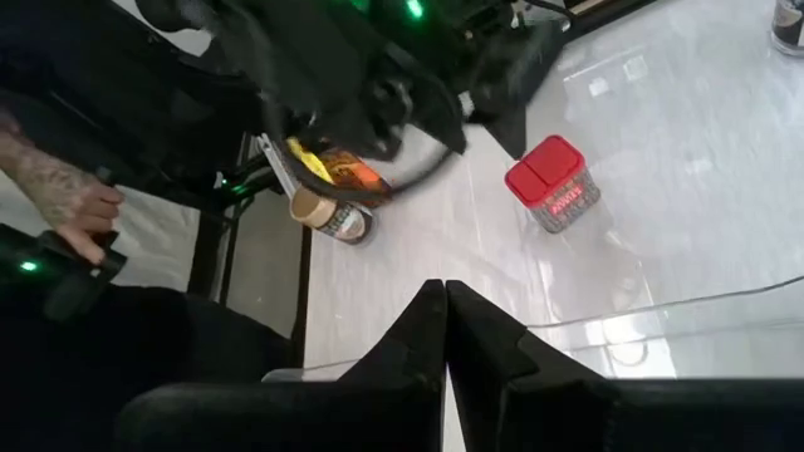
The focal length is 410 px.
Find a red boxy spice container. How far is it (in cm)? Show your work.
Location: (550, 182)
Endpoints: (527, 207), (584, 159)
Apparent size = √((584 − 527)² + (207 − 159)²) = 75 px
Physical size ≈ 6.4 cm
Distance from the camera = focal length × physical size ÷ apparent size = 410 × 6.4 ÷ 75 = 35.0 cm
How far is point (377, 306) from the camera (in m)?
0.528
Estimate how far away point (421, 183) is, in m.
0.561
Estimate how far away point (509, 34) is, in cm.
23.2
